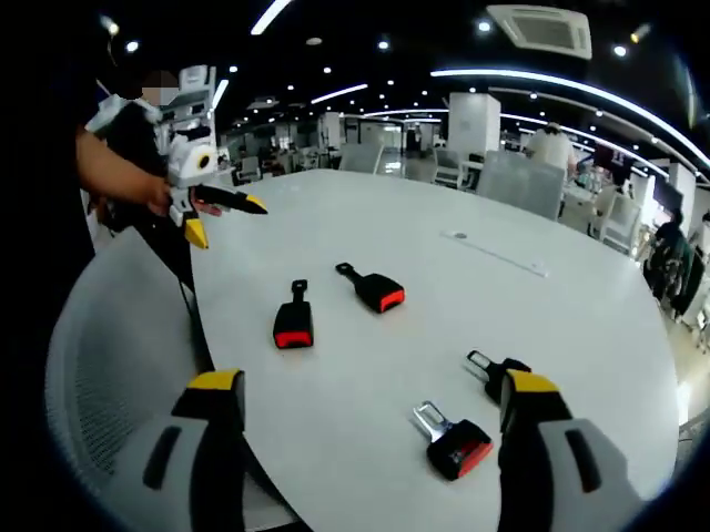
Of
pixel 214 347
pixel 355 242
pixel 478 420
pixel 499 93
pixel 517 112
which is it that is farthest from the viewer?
pixel 517 112

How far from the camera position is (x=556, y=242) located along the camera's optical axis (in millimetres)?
590

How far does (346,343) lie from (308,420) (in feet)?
0.381

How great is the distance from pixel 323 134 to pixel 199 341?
21.564ft

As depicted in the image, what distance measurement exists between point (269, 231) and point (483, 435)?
67.6cm

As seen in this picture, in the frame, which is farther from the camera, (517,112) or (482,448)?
(517,112)

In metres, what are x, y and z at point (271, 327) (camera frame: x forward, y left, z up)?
(0.315, 0.133, -0.081)

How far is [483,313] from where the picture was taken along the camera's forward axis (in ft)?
1.092

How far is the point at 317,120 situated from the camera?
5726mm

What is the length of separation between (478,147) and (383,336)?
5.189 m

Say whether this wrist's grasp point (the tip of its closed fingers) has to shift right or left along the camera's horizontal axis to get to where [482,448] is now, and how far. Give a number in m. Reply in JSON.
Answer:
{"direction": "right", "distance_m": 0.099}

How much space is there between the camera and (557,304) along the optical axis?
0.335 metres

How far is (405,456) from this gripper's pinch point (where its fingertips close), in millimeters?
123

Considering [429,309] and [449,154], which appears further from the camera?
[449,154]

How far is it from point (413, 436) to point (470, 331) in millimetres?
173

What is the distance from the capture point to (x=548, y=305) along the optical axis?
1.098 ft

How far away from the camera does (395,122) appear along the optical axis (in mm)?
5612

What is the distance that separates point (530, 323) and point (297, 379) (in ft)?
1.162

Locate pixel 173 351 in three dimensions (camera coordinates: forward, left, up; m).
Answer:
(0.218, 0.246, -0.105)

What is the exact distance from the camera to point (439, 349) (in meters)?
0.279

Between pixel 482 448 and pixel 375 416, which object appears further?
pixel 375 416

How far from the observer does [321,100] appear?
206.74 inches

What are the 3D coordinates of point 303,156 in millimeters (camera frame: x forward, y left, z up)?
(4991, 1413, 2733)

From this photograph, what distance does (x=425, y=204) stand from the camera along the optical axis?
0.841 m

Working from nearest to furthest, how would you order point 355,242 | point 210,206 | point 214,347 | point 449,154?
point 214,347, point 210,206, point 355,242, point 449,154

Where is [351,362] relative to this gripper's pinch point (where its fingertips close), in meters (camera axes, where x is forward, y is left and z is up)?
(0.141, 0.018, -0.048)

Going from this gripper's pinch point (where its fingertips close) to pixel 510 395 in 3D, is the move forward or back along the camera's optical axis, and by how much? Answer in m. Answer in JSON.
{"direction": "back", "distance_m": 0.049}
